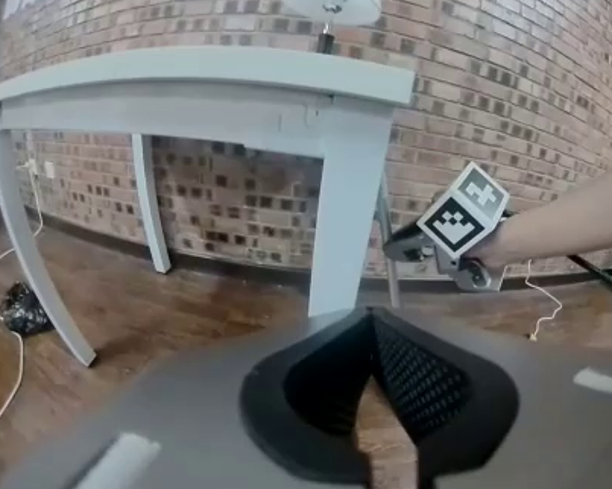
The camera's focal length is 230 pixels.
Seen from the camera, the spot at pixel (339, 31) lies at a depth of 52 centimeters.
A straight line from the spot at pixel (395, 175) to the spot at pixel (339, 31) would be 53 centimeters long.
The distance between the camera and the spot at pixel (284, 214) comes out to 88 centimeters.
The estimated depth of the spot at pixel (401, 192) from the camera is 77 centimeters.
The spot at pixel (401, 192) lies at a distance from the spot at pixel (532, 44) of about 81 centimeters.
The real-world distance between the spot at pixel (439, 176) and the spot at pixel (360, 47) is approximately 54 centimeters.
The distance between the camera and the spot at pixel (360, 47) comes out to 54 centimeters.
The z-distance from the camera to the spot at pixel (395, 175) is 74 centimeters.
